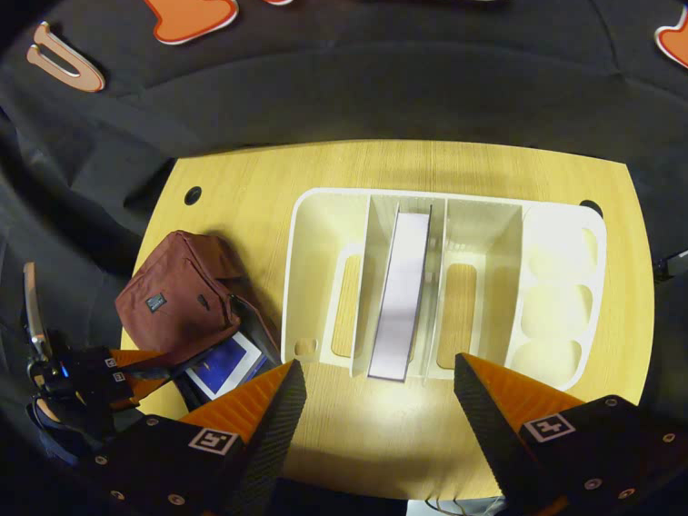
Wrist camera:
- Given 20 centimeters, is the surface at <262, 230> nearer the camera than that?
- No.
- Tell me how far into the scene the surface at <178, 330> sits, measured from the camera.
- 45.7 centimeters.
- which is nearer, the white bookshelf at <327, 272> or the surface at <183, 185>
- The white bookshelf at <327, 272>.
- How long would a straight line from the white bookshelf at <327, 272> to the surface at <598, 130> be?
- 49.7 centimeters.
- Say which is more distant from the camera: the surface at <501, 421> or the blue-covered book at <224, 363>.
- The blue-covered book at <224, 363>.
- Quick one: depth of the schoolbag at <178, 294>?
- 46.2 centimeters.
